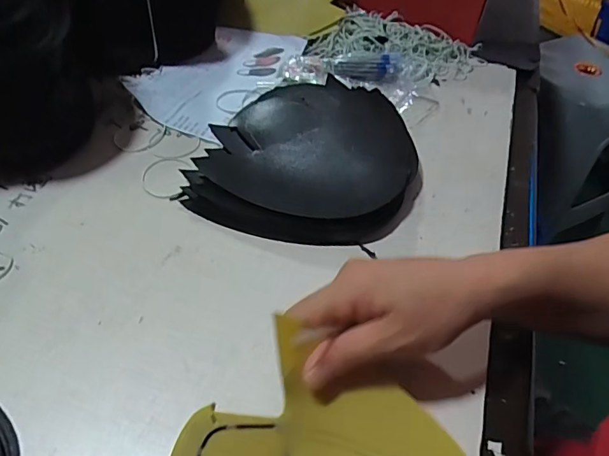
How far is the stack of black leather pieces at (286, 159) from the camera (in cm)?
47.0
